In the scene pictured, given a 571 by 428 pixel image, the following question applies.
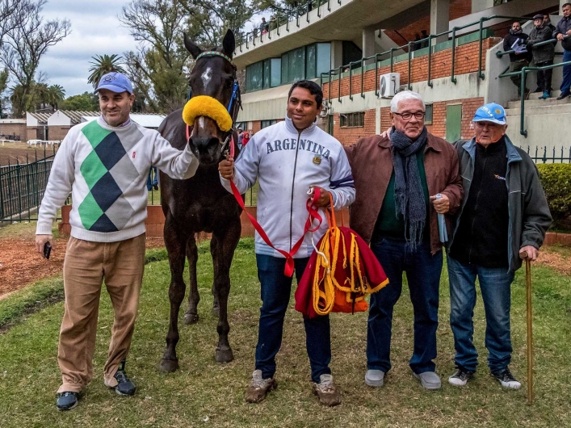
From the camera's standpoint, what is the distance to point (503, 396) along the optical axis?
3.98m

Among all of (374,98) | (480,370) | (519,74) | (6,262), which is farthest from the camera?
(374,98)

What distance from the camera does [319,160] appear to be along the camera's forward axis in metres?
3.67

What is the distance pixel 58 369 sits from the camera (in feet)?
14.5

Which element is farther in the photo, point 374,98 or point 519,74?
point 374,98

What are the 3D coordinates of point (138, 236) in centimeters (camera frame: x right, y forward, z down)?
(-104, 391, 16)

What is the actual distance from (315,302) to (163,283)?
162 inches

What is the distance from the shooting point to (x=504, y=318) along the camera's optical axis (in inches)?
161

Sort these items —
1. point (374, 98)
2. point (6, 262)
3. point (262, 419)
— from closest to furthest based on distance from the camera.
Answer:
point (262, 419)
point (6, 262)
point (374, 98)

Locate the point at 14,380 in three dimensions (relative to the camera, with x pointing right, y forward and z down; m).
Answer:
(-2.08, 4.21, 1.28)

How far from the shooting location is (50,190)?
12.1 ft

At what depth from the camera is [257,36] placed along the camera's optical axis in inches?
1395

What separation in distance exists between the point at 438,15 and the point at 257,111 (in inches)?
686

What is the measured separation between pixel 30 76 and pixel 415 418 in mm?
63293

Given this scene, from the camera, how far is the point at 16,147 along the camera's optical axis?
41.3m

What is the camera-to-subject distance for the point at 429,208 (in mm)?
3894

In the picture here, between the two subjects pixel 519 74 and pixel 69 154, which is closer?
pixel 69 154

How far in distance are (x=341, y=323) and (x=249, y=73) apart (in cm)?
3621

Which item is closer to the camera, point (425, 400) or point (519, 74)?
point (425, 400)

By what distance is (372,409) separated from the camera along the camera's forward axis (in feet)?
12.5

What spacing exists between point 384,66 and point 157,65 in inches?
1411

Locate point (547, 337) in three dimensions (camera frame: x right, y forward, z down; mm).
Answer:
(2428, 5170, 1140)

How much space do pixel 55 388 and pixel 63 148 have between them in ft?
5.88
